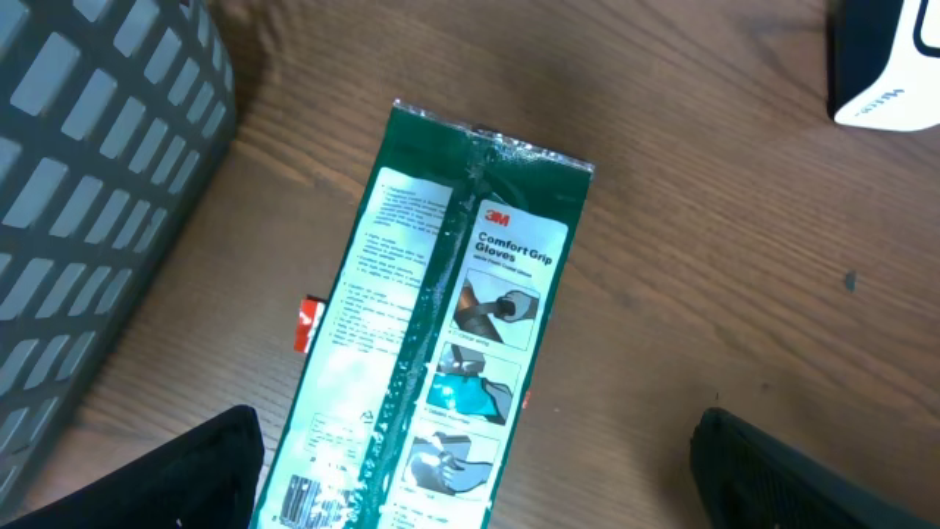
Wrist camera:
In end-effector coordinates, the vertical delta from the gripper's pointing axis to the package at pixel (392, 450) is 6 inches down.
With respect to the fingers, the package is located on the left.
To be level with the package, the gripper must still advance 5 inches.
